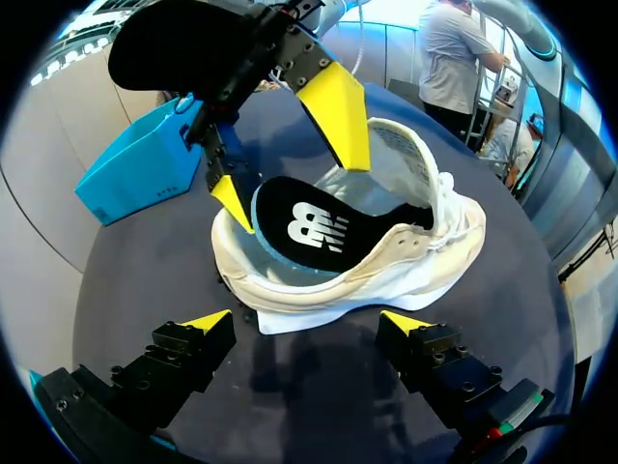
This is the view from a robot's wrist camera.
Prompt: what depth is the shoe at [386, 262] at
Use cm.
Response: About 11.3cm.

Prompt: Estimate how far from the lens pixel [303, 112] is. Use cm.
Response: About 49.4cm.

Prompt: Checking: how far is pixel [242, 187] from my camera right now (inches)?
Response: About 4.3in.

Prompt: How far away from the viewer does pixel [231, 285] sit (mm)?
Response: About 124mm.

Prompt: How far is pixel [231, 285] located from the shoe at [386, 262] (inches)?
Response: About 3.9in.

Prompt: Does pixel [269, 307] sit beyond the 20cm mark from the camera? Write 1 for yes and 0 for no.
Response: 0

